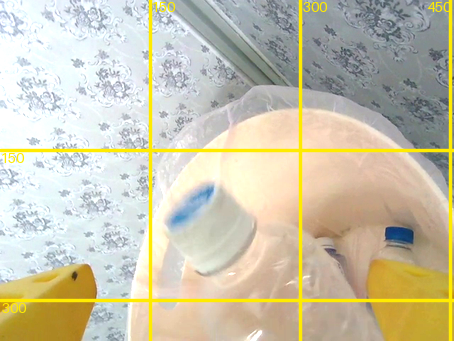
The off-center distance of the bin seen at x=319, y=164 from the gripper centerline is 93 millimeters right.
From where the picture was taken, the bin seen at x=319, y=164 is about 282 millimeters away.
